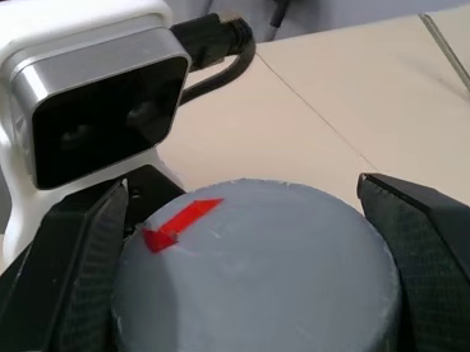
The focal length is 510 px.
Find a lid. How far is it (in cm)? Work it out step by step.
Location: (257, 325)
Opposite edges: (114, 308), (397, 308)
Apparent size = 397 - 114 = 283 px
Physical size ≈ 4.4 cm
Distance from the camera = focal length * physical size / apparent size = 510 * 4.4 / 283 = 7.9 cm
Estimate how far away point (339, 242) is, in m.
0.083
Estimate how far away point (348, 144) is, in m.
0.465
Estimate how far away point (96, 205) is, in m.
0.085
